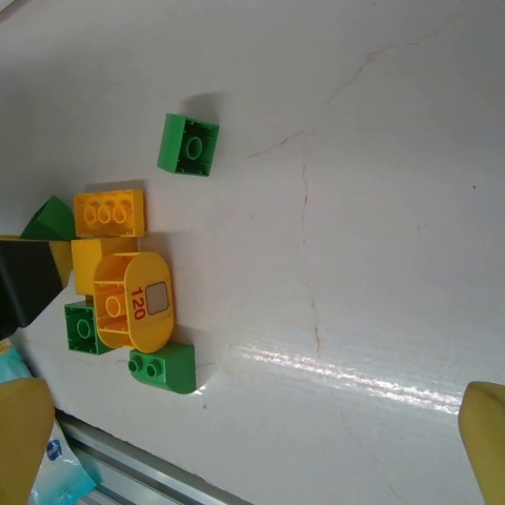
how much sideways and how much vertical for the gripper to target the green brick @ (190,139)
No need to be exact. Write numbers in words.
Left: four centimetres / up: two centimetres.
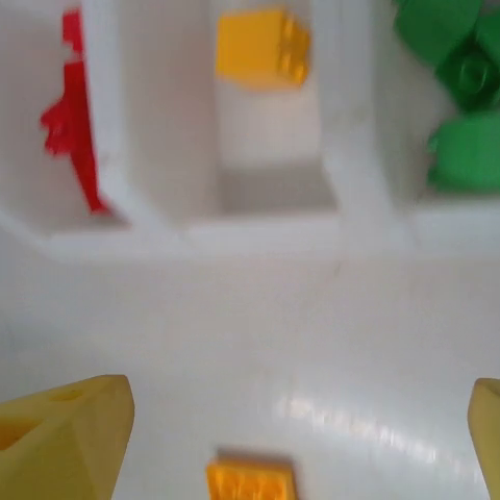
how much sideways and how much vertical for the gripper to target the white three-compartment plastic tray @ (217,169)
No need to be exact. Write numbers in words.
Left: five centimetres / up: zero centimetres.
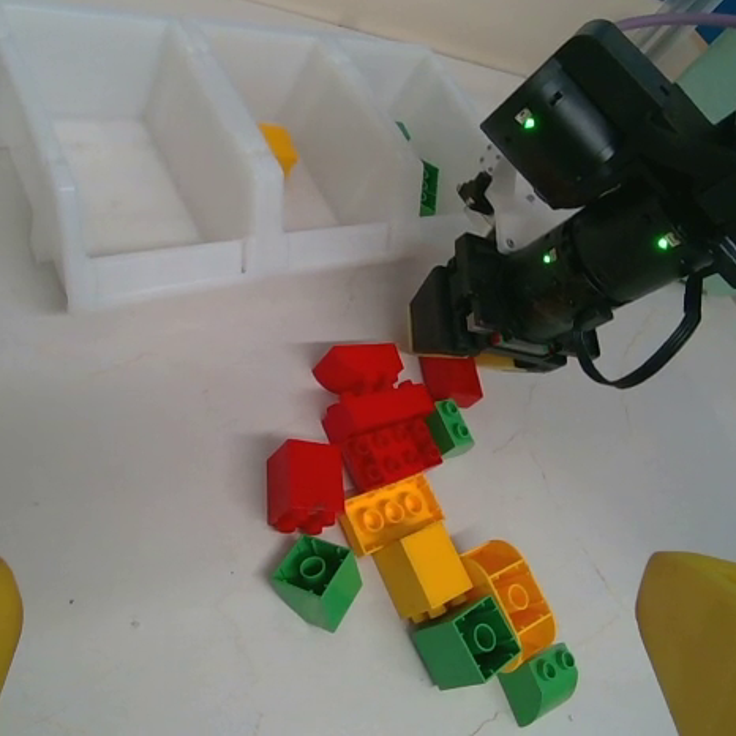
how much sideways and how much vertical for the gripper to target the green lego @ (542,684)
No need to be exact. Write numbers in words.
Right: twelve centimetres / down: twenty-two centimetres.
